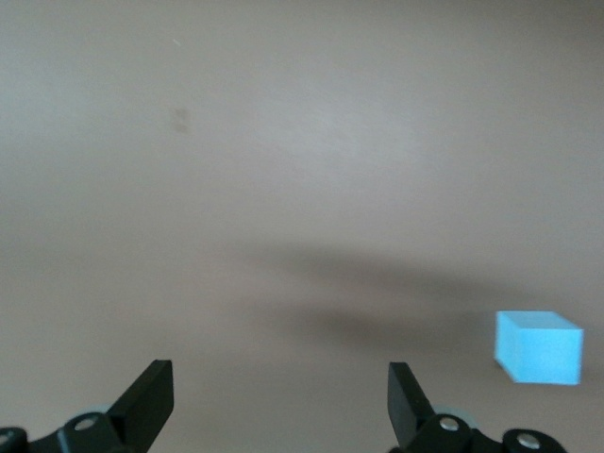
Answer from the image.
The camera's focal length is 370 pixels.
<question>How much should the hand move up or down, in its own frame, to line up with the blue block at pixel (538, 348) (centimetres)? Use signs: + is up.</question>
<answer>-8.3</answer>
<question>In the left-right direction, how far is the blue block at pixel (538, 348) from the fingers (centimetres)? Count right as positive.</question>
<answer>+25.8</answer>
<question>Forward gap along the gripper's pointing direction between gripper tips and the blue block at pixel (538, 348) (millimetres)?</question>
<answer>215</answer>
